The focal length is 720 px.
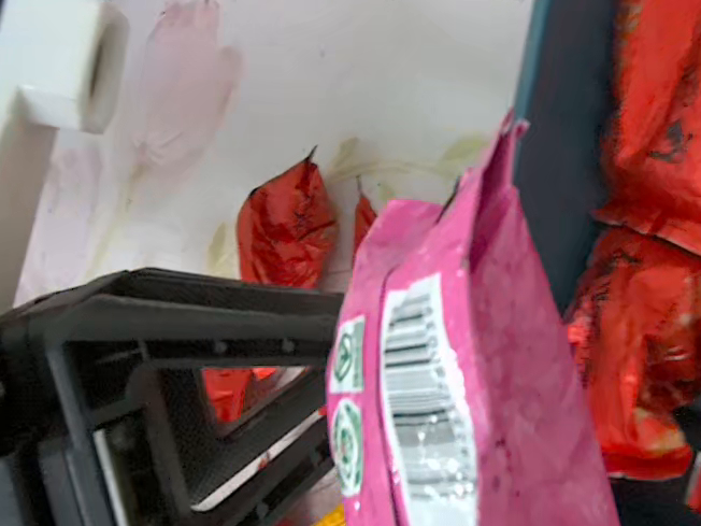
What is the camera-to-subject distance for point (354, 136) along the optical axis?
0.36 meters

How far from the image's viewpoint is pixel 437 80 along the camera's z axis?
1.095ft

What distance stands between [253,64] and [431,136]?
0.14m

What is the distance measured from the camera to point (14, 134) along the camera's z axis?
17.9 cm

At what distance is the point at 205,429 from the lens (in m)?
0.19

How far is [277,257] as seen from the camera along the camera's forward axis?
0.35m

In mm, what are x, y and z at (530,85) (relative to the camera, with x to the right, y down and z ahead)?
(59, -53, 223)

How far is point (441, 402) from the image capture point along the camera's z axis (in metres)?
0.09

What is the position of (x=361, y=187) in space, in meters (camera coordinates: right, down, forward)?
(0.008, -0.035, 0.358)

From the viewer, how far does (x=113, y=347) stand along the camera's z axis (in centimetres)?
16.9

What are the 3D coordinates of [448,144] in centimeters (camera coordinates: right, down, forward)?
(4.6, -5.1, 32.4)

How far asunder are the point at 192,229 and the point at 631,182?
0.925 feet

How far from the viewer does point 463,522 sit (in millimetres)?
86

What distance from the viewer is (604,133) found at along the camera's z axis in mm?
241

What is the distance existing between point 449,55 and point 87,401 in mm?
227
